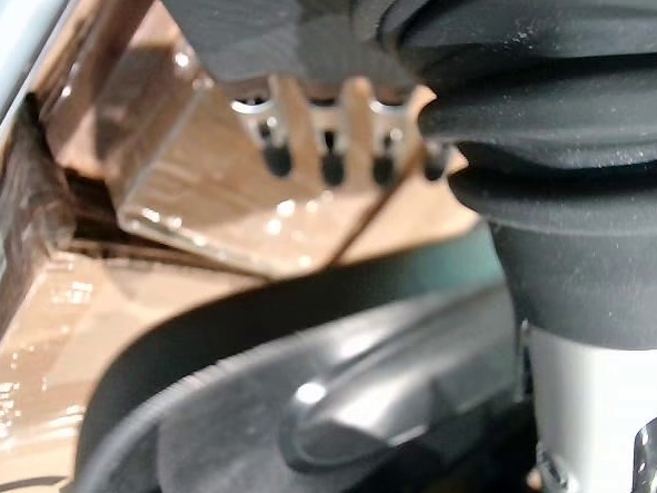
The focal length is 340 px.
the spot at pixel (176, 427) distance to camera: 14.8cm
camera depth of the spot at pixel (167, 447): 15.4cm
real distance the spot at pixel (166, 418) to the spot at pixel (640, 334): 15.7cm
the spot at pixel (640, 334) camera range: 7.8cm
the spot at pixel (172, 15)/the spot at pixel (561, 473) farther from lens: The spot at pixel (561, 473)
